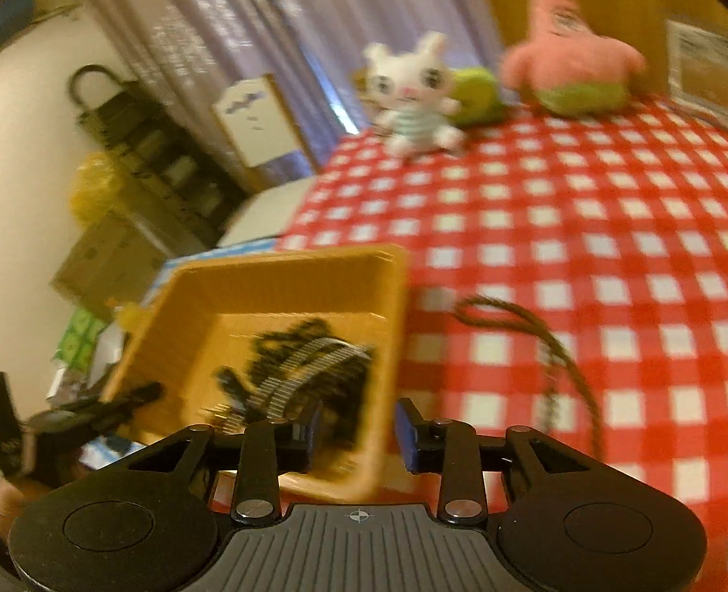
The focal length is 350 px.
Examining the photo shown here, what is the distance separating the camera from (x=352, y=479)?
19.0 centimetres

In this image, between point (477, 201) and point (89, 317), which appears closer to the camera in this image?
point (477, 201)

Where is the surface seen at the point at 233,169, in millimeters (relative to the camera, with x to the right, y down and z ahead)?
(-831, -822, 2085)

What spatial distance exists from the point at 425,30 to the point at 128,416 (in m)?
1.552

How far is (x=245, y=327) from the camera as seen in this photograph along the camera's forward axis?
0.390 metres

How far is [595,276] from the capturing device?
272 mm

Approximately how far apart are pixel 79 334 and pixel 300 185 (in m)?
1.150

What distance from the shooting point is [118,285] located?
125.5 centimetres

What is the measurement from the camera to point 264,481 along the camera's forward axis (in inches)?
2.45

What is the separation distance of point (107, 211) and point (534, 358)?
1650mm

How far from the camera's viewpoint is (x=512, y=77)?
0.432 meters

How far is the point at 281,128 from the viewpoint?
4.510 ft

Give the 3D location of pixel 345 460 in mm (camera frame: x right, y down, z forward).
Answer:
(-14, 125, 251)

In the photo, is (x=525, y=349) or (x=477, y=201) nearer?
(x=525, y=349)

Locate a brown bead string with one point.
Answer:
[544, 334]

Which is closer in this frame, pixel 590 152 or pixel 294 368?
pixel 294 368

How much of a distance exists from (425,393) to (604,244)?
226mm

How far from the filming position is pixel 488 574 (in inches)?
1.49

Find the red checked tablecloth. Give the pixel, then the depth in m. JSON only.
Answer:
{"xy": [597, 239], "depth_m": 0.293}
